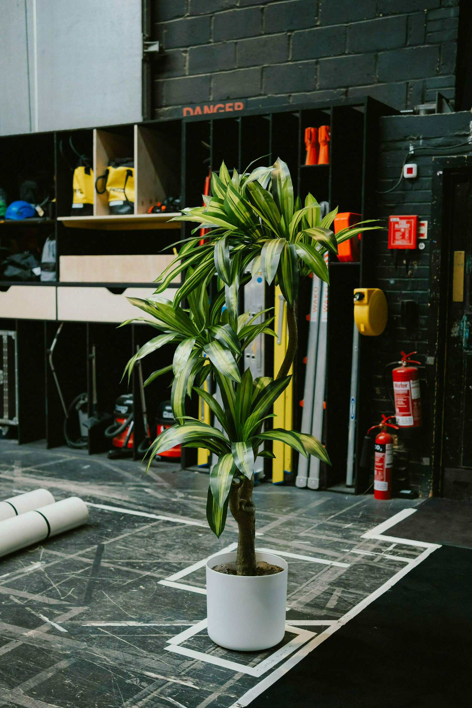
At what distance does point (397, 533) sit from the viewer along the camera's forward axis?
3.74 meters

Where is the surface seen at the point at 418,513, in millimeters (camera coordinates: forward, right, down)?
(4074, 992, 868)

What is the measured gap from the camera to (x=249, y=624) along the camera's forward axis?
2.47m

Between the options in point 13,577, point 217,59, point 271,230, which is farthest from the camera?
point 217,59

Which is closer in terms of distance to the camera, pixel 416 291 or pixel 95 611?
pixel 95 611

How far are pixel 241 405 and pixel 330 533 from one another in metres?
1.53

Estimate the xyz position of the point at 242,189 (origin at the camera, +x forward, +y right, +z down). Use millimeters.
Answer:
(2389, 22, -520)

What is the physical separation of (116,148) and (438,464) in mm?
3087

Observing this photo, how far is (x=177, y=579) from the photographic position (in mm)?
3137

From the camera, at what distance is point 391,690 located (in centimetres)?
224

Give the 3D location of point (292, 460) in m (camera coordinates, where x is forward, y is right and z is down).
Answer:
(4.72, 0.35, 0.67)

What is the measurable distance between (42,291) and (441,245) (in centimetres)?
288

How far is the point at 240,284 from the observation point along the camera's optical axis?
2.50 meters

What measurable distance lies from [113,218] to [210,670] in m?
3.45

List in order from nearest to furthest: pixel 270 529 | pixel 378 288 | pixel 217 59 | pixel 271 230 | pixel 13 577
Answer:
pixel 271 230 → pixel 13 577 → pixel 270 529 → pixel 378 288 → pixel 217 59

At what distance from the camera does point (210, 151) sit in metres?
4.94

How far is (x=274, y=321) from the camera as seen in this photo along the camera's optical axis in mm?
4705

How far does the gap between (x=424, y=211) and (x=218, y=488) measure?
2.71m

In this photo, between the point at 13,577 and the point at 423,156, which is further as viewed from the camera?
the point at 423,156

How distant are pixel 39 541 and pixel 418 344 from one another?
238 centimetres

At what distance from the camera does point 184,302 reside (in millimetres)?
5184

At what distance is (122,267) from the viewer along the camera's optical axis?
16.9 ft

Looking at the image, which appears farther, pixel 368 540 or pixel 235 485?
pixel 368 540
